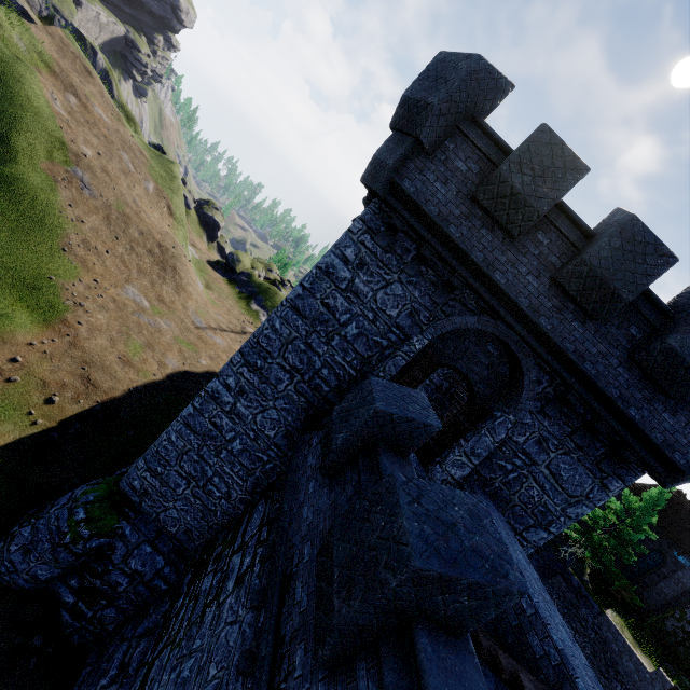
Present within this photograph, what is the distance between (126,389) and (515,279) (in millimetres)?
17703

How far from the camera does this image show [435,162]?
306 inches

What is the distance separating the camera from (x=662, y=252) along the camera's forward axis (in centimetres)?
696

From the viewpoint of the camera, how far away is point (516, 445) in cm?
906

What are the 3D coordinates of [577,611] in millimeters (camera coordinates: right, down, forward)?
(15899, 18260, 23609)

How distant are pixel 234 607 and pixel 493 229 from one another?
9978 millimetres

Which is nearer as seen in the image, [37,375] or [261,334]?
[261,334]

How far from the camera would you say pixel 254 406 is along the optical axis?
32.8 feet

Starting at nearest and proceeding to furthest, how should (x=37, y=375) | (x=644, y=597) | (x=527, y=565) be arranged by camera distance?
(x=527, y=565)
(x=37, y=375)
(x=644, y=597)

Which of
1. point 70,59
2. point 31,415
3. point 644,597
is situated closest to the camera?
point 31,415

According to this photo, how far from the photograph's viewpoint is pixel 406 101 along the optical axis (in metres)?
7.80

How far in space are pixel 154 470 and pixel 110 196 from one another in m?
24.8

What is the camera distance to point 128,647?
9.47 metres

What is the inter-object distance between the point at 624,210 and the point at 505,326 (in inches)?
132

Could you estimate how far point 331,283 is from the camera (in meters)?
9.05

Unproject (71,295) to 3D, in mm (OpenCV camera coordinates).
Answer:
(-15101, -2710, 19062)

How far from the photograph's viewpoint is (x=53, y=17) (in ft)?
108

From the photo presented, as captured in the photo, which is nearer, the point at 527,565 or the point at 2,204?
the point at 527,565

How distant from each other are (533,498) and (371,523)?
23.4 ft

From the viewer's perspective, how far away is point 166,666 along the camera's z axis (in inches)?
306

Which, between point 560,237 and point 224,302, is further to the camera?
point 224,302

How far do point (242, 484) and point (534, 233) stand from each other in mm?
10380

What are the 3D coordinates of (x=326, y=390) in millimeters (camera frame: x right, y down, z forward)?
(-525, 1274, 9594)
